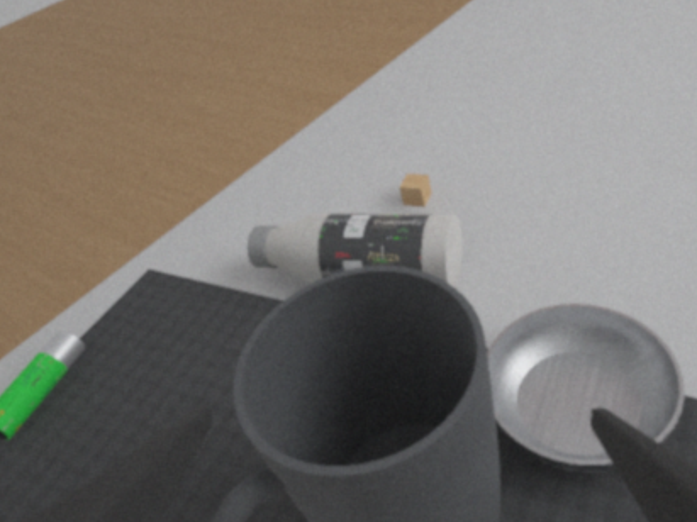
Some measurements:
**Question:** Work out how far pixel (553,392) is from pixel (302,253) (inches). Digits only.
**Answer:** 6.9

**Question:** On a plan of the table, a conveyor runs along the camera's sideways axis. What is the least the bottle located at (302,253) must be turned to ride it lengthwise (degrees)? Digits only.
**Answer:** 18

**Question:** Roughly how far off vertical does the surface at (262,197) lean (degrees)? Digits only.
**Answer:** 90

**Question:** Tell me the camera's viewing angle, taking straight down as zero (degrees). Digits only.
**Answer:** 50

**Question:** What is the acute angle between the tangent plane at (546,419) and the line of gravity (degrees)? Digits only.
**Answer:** 90

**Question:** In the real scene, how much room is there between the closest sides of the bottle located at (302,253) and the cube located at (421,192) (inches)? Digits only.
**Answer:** 2.0

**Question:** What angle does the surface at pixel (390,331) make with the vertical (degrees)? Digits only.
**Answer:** 1

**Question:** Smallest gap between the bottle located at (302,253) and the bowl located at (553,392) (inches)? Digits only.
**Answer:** 2.1

